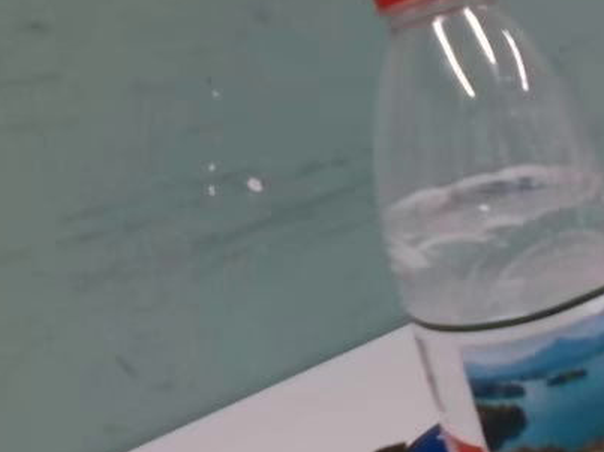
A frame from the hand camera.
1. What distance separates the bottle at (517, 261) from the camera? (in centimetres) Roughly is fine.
22 centimetres
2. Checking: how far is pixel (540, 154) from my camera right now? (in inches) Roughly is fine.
9 inches
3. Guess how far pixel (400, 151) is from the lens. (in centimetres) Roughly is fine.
23 centimetres
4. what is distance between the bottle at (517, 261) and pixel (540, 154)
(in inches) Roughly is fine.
1 inch
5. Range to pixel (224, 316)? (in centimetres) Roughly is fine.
55 centimetres
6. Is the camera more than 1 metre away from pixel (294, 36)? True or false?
false
